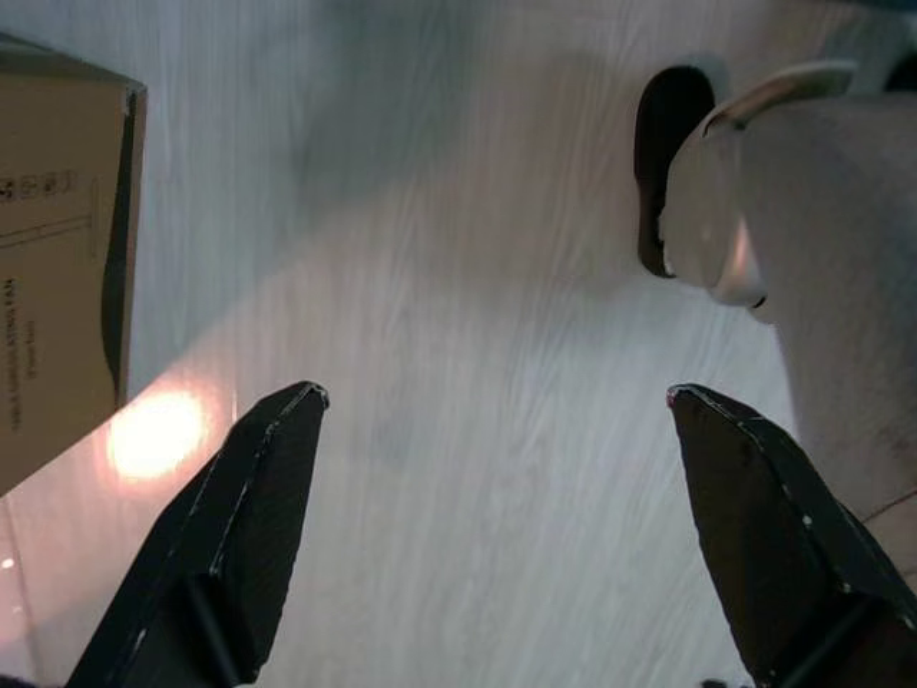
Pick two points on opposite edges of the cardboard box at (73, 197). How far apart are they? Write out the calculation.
Real size ≈ 40.5 cm
Opposite edges: (73, 59), (73, 445)
Size in the image = 445 - 59 = 386 px
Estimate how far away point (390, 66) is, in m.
0.534
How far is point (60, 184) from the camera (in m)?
0.502
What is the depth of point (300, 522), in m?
0.096
